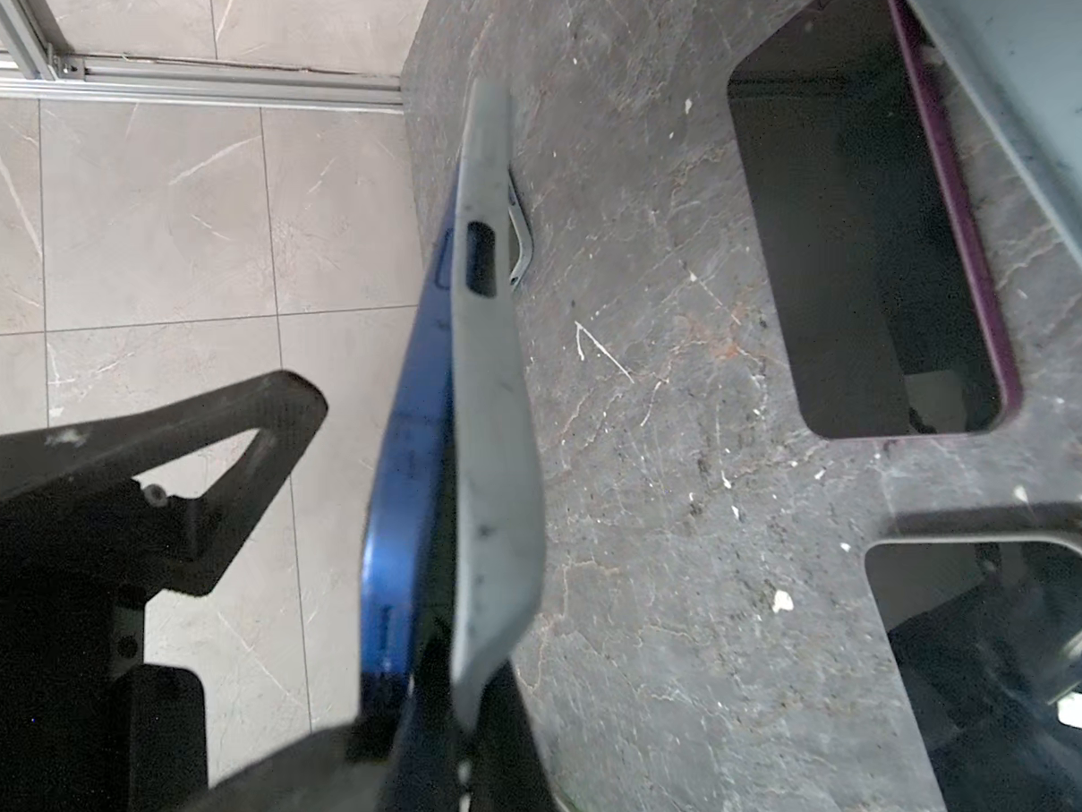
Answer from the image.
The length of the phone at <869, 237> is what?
146mm
